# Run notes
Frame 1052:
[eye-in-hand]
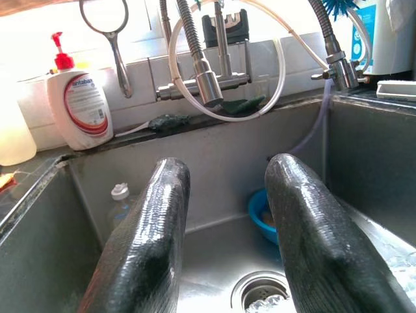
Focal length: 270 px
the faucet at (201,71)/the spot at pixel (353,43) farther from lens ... The spot at pixel (353,43)
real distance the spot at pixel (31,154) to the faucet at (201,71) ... 373 millimetres
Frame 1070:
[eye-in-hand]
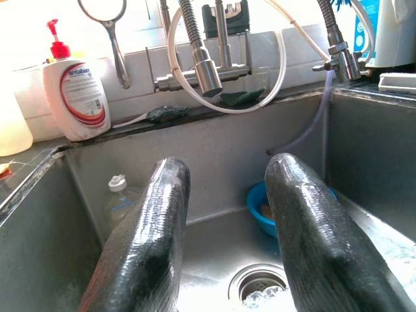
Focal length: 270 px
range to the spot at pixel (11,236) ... 256 millimetres
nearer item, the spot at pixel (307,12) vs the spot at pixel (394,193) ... The spot at pixel (394,193)
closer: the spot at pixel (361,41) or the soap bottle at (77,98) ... The soap bottle at (77,98)
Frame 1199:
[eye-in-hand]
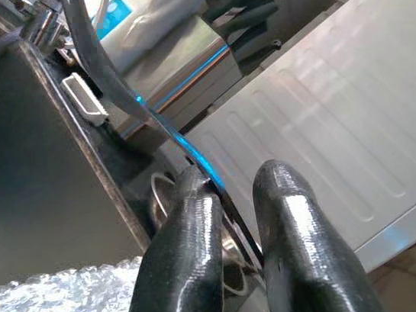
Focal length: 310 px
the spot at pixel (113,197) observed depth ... 344 millimetres
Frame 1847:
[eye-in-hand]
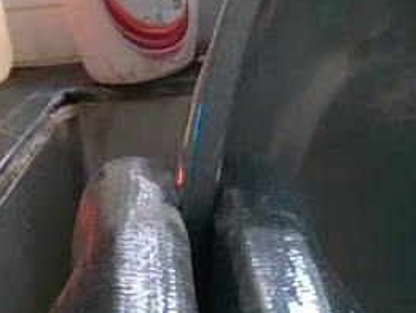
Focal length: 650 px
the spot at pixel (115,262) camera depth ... 66 millimetres
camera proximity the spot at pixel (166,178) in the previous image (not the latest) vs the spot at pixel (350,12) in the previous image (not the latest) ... The spot at pixel (166,178) in the previous image (not the latest)
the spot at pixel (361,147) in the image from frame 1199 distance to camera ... 660 millimetres
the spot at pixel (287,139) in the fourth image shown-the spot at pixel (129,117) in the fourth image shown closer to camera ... The spot at pixel (287,139) in the fourth image shown
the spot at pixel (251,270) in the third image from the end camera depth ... 421 millimetres
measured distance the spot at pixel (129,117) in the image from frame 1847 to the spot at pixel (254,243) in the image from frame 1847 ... 363 millimetres
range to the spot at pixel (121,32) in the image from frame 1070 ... 479 millimetres
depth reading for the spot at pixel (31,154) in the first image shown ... 462 millimetres
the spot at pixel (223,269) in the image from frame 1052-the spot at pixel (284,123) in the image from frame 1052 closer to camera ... The spot at pixel (223,269) in the image from frame 1052
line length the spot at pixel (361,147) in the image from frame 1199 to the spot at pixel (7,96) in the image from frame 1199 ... 663 millimetres
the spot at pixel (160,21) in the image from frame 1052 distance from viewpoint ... 536 millimetres
